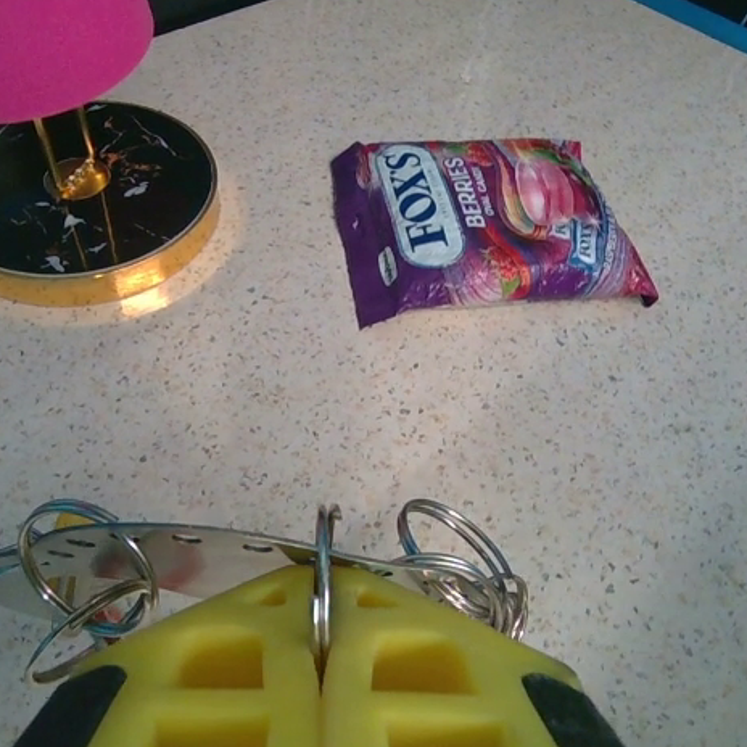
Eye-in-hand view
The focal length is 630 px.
Horizontal move in the image needed to bring the metal strip to the purple snack packet: right.
depth from camera, the purple snack packet vs the metal strip: farther
